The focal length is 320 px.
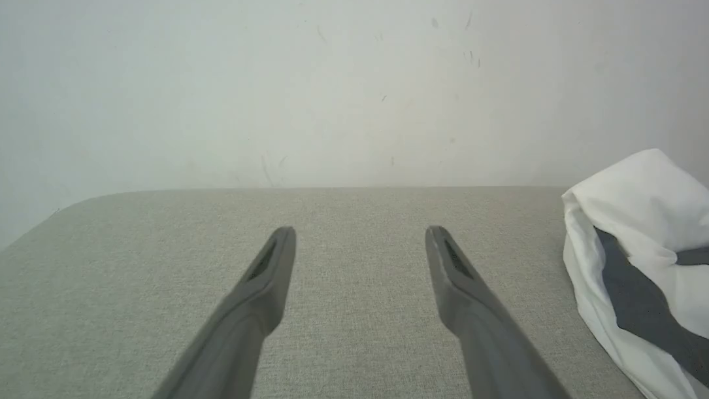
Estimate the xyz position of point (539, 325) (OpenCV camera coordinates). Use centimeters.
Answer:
(15.4, 10.6, 26.2)

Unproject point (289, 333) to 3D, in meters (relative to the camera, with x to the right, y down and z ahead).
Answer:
(-0.051, 0.105, 0.256)

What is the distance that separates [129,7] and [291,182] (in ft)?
1.301

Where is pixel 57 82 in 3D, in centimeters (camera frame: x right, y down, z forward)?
(-51.5, -20.3, 55.3)

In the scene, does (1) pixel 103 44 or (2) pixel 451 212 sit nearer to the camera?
(2) pixel 451 212

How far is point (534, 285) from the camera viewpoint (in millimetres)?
301

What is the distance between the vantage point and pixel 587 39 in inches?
23.02

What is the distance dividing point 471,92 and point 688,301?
49.1 centimetres

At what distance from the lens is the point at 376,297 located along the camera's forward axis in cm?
28.7

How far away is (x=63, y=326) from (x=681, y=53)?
3.554 ft

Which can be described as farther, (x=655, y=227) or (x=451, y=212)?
(x=451, y=212)

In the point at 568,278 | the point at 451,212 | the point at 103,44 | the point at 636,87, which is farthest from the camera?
the point at 636,87

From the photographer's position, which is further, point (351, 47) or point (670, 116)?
point (670, 116)

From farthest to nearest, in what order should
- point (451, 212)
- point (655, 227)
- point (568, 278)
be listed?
point (451, 212) → point (568, 278) → point (655, 227)

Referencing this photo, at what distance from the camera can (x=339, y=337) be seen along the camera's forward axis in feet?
0.829

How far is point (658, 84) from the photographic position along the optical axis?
642 mm

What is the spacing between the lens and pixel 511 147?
2.253 feet

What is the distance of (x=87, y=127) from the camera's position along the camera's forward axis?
1.955ft

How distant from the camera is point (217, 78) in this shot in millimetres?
574

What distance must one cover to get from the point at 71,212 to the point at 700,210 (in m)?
0.725

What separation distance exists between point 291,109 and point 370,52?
181 millimetres

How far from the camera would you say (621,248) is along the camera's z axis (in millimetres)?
263

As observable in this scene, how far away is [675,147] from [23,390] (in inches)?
46.03
